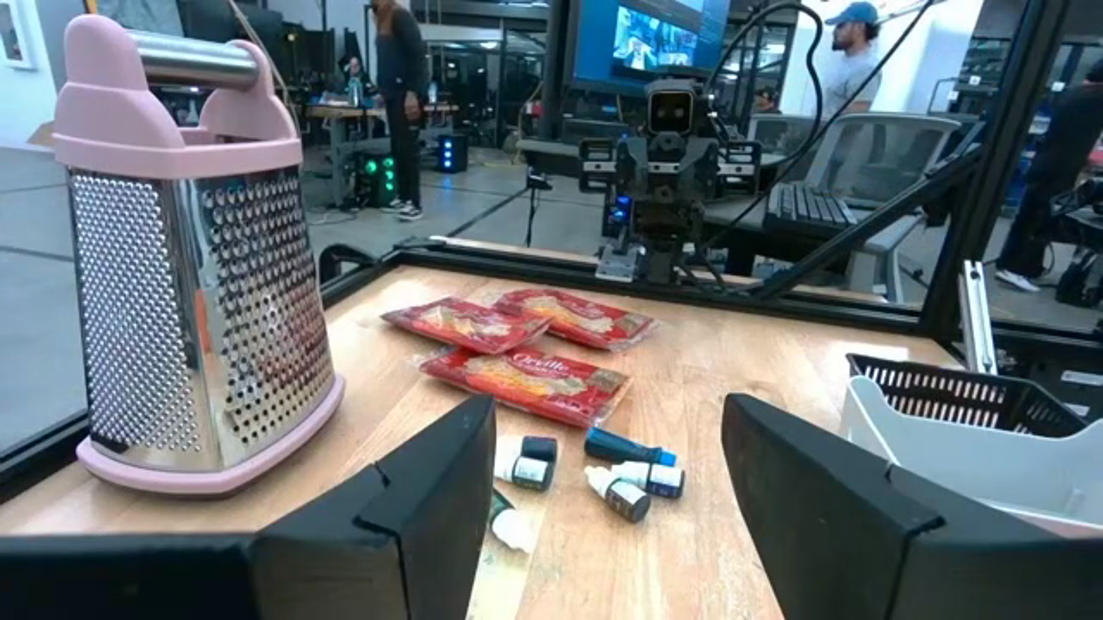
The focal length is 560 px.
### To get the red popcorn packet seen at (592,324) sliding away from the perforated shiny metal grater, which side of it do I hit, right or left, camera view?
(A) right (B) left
B

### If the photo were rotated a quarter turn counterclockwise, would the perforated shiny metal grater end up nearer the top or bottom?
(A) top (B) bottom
B

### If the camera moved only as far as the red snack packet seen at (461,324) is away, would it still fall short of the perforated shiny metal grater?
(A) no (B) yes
A

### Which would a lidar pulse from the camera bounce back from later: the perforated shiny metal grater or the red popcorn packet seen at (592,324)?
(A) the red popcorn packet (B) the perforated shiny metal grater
A

